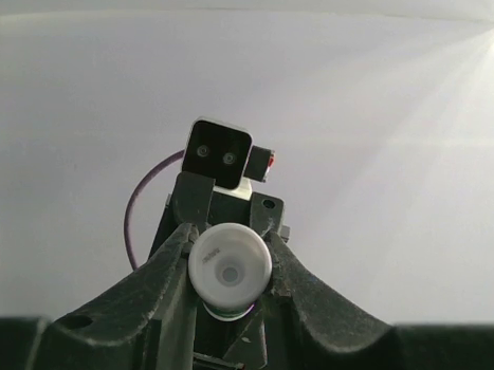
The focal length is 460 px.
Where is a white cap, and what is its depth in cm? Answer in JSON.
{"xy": [230, 261], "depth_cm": 12.0}
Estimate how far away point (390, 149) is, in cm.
81.8
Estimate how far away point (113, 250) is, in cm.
79.1
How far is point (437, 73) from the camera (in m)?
0.842
